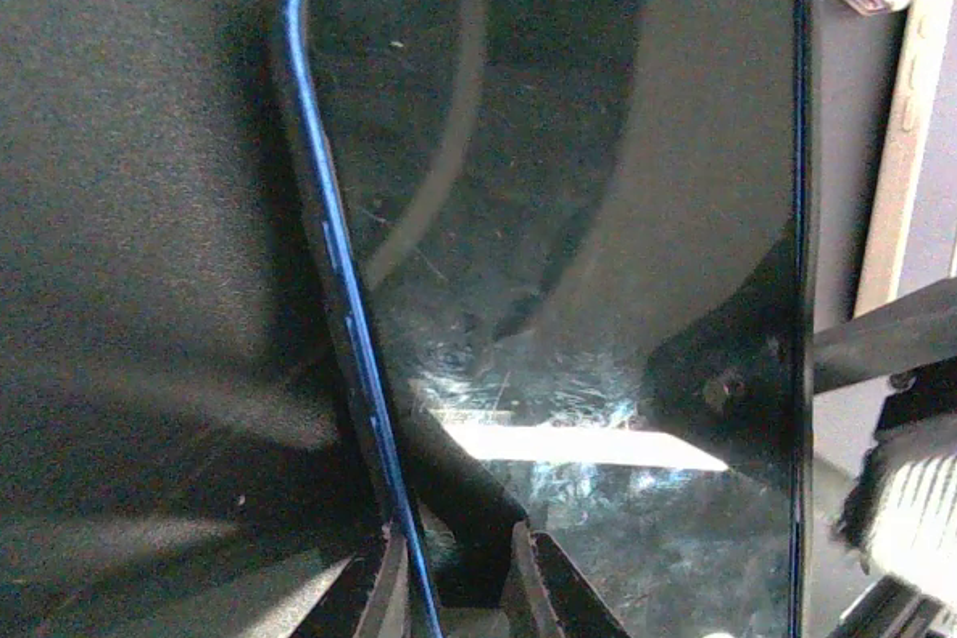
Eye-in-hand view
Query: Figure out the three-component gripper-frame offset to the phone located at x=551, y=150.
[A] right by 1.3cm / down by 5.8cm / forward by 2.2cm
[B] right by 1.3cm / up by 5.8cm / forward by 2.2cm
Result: B
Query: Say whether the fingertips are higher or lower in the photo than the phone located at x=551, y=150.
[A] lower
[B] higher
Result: A
